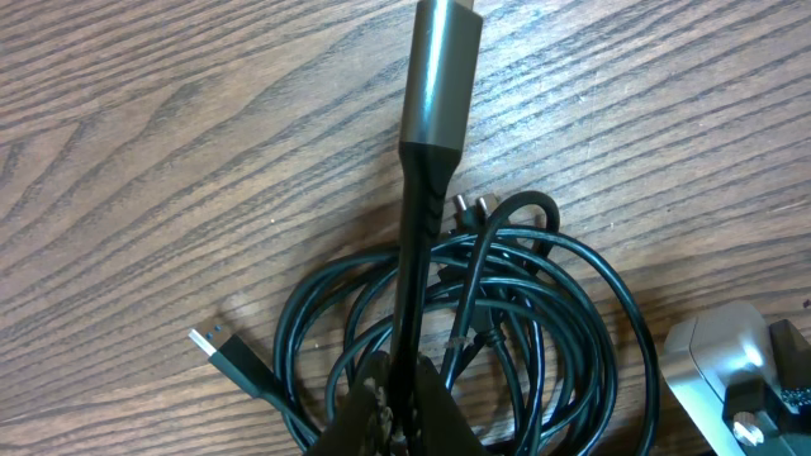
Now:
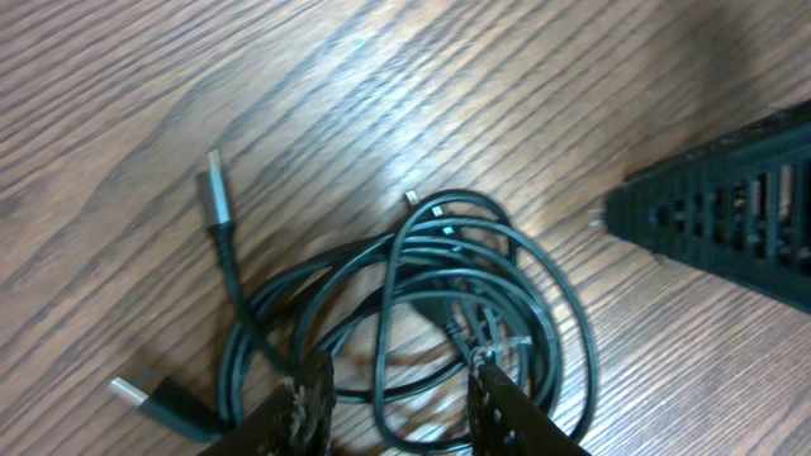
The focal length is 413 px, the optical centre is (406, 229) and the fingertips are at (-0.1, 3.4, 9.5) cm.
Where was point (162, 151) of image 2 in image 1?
[323, 74]
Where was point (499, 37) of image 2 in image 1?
[694, 42]
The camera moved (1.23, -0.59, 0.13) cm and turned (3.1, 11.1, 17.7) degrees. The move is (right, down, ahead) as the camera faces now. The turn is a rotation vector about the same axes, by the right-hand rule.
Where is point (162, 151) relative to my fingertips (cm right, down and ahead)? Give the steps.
Match in image 1: (323, 74)
Lens distortion: small
With the camera's turn undone = (323, 74) rotated by (-3.1, -11.1, -17.7) degrees = (195, 135)
Disparity in x = 195 - 162 = 33 px
Pixels from centre = 195 - 406 = -211 px
Depth = (focal length × move right - pixels from centre × move ahead) / disparity = (413 × 1.23 - (-211) × 0.13) / 33 = (507.99 - (-27.43)) / 33 = 535.42 / 33 = 16.2 cm
Right of the camera = (x - centre x) × depth / focal length = (162 - 406) × 16.2 / 413 = -9.6 cm
Down from the camera = (y - centre y) × depth / focal length = (151 - 229) × 16.2 / 413 = -3.1 cm
Offset = (right, down, depth) - fingertips = (-9.6, -3.1, 16.2) - (-0.1, 3.4, 9.5) = (-9.5, -6.5, 6.7) cm
If I closed now, would that point be between the fingertips? no
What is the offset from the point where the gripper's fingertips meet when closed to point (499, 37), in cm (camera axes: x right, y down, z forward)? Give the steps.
Match in image 1: (694, 42)
Lens distortion: small
With the camera's turn undone = (694, 42) rotated by (-3.1, -11.1, -17.7) degrees = (527, 26)
Disparity in x = 527 - 499 = 28 px
Pixels from centre = 527 - 406 = 121 px
Depth = (focal length × move right - pixels from centre × move ahead) / disparity = (413 × 1.23 - 121 × 0.13) / 28 = (507.99 - 15.73) / 28 = 492.26 / 28 = 17.6 cm
Right of the camera = (x - centre x) × depth / focal length = (499 - 406) × 17.6 / 413 = 4.0 cm
Down from the camera = (y - centre y) × depth / focal length = (37 - 229) × 17.6 / 413 = -8.2 cm
Offset = (right, down, depth) - fingertips = (4.0, -8.2, 17.6) - (-0.1, 3.4, 9.5) = (4.1, -11.6, 8.1) cm
If I closed now, would that point be between the fingertips? no
